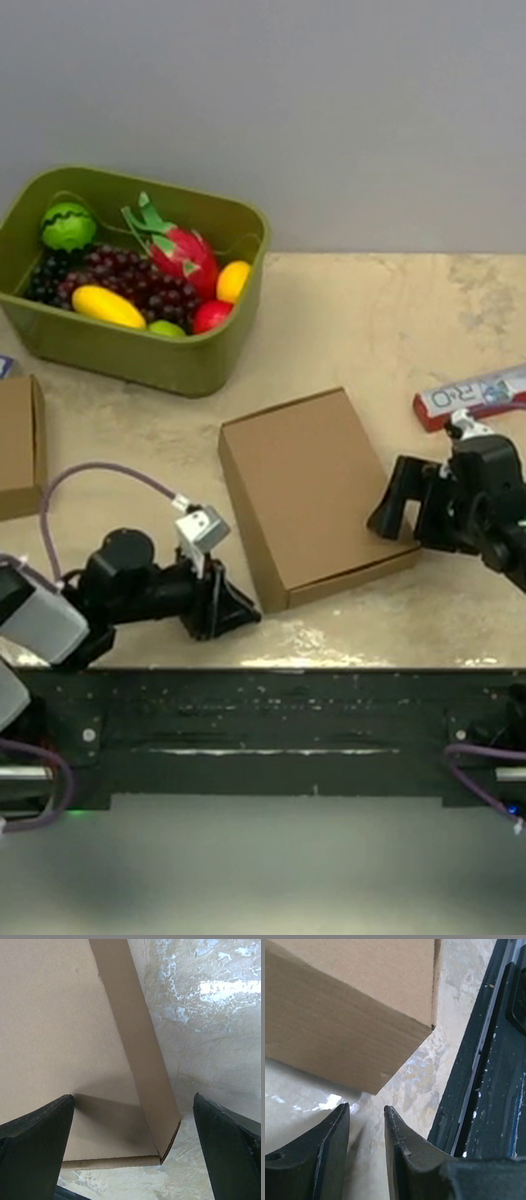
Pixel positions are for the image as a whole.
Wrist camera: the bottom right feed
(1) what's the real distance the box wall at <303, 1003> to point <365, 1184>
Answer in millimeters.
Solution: 118 millimetres
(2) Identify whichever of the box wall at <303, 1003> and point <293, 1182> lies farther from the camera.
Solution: the box wall at <303, 1003>
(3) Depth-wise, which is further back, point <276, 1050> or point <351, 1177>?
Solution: point <351, 1177>
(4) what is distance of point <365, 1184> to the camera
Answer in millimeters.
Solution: 153 millimetres
